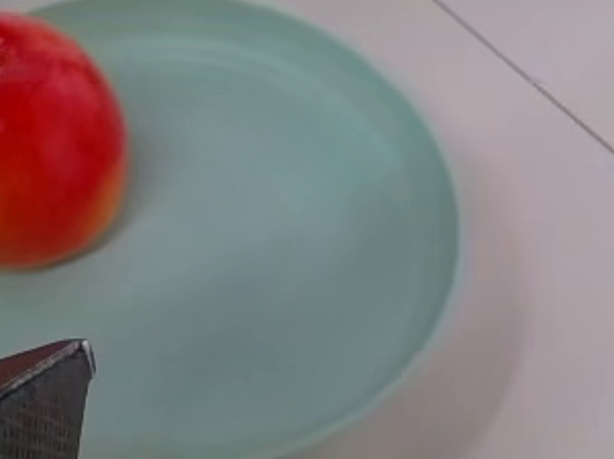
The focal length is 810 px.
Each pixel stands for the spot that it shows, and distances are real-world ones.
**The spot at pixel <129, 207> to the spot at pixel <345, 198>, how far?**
The distance separating the spot at pixel <129, 207> and the spot at pixel <345, 198> is roughly 7.8 cm.

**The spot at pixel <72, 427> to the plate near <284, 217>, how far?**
The distance separating the spot at pixel <72, 427> and the plate near <284, 217> is roughly 20.1 cm.

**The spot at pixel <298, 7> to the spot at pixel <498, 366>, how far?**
The distance separating the spot at pixel <298, 7> and the spot at pixel <498, 366> is roughly 19.1 cm.

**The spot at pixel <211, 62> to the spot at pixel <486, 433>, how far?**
The distance separating the spot at pixel <211, 62> and the spot at pixel <486, 433> is roughly 17.4 cm.

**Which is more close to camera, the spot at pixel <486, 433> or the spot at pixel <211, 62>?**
From the camera's viewpoint, the closer of the spot at pixel <486, 433> and the spot at pixel <211, 62> is the spot at pixel <486, 433>.

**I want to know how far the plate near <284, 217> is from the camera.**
The plate near <284, 217> sits 29.1 cm from the camera.

